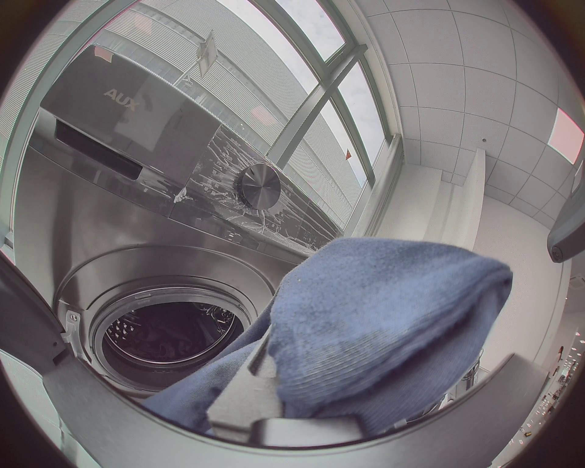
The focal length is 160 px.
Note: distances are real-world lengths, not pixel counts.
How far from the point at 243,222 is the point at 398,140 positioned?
275.3 cm

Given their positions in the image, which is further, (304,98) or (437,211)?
(437,211)

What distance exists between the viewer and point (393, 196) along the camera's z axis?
2262 millimetres

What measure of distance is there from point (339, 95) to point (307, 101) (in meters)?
0.401

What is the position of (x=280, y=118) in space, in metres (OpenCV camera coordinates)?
(-0.085, -0.846, 1.007)

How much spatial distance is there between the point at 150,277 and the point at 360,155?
2078mm

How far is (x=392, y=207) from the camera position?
2.225 metres

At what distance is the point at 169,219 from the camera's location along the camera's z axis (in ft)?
0.470

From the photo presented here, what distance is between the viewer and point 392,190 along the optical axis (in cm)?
220.3

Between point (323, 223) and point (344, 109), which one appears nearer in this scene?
point (323, 223)

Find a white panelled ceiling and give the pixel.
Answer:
(486, 79)

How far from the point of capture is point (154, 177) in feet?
0.379

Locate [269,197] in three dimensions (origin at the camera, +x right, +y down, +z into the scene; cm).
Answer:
(-2.9, -4.7, 20.1)

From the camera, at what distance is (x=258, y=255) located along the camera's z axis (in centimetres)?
24.3

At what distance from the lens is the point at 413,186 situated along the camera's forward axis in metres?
2.106

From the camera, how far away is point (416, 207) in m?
2.016

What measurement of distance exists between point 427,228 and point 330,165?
171.9 centimetres
